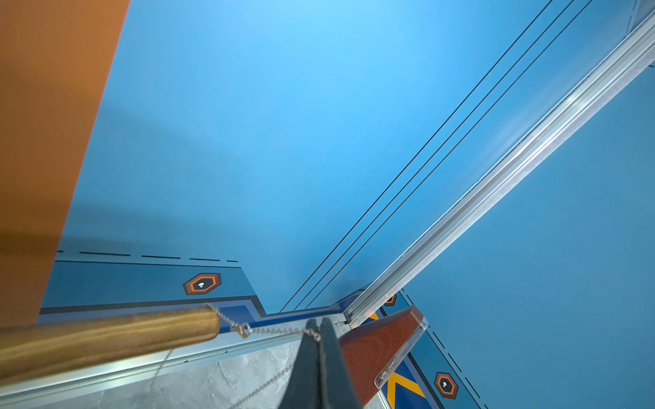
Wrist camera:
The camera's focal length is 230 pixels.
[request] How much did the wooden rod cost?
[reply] I can't tell the rod's price from this photo.
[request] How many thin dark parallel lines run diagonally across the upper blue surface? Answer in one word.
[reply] Three
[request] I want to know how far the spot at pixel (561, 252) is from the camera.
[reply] roughly 0.411 m
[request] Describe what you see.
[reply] A rounded wooden rod with a thin twisted cord at its tip is in front of blue walls with patterned borders, with an orange panel on the left and dark gripper fingers at the bottom.
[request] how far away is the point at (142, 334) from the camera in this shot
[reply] roughly 0.102 m
